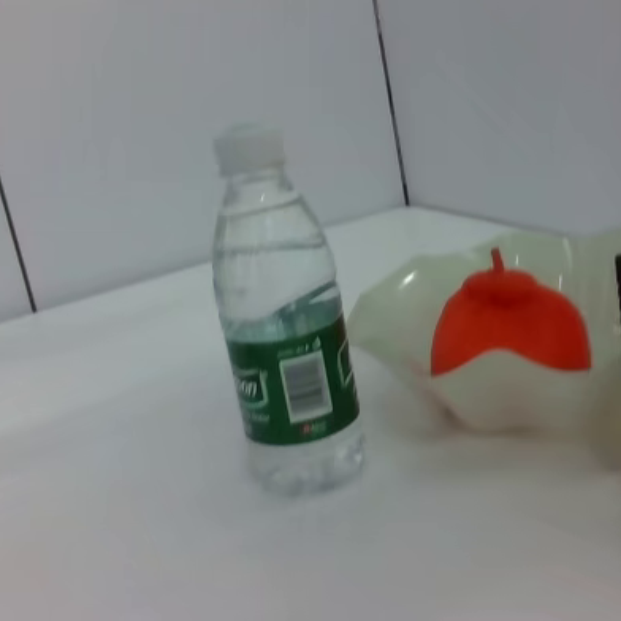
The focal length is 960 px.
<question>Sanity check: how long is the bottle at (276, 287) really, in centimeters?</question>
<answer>17.9cm.</answer>
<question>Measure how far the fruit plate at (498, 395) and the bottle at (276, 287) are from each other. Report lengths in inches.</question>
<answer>4.7in.</answer>
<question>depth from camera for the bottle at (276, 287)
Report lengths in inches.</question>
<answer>17.4in.</answer>
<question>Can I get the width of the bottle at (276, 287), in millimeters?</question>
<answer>58mm.</answer>
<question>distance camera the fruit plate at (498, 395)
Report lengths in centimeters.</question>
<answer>45.9cm.</answer>
